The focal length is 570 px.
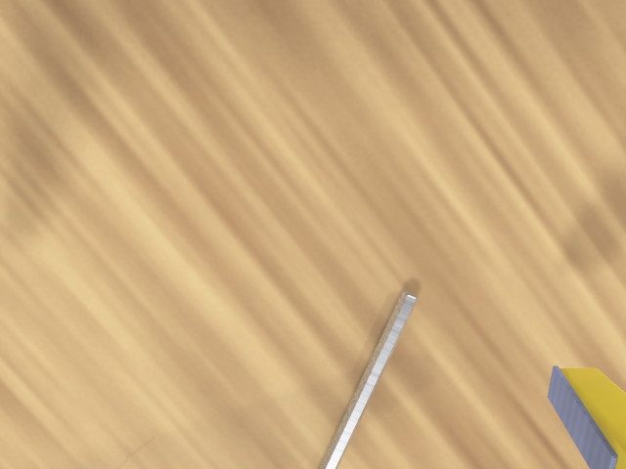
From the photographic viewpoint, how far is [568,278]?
101 mm

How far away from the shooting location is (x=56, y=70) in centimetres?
9.8

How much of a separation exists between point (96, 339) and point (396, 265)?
0.190ft

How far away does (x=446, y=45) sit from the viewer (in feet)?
0.308

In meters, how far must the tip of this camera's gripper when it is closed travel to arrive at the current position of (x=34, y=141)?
0.057

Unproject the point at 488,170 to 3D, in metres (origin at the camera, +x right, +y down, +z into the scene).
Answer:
(0.030, -0.011, 0.098)

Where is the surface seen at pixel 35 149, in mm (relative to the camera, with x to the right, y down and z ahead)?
(-49, -15, 101)

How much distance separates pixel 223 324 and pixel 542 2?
77 millimetres

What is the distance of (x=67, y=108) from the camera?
9.9 cm

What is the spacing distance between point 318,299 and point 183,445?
40 mm

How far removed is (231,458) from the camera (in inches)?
4.39

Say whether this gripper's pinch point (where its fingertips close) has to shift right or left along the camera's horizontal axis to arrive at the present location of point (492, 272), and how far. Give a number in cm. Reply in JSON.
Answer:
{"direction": "right", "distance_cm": 4.2}

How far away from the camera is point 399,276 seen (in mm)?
102

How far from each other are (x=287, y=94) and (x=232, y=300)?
0.038 metres

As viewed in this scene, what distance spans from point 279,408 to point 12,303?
54 millimetres

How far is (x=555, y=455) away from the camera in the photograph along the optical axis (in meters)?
0.108

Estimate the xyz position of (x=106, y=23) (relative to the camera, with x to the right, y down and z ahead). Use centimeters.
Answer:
(-3.5, -3.5, 9.6)

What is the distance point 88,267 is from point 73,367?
0.067 feet

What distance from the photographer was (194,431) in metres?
0.111

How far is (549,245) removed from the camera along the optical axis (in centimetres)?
10.0

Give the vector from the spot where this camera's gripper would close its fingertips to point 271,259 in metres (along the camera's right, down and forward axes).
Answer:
(0.003, -0.019, 0.016)
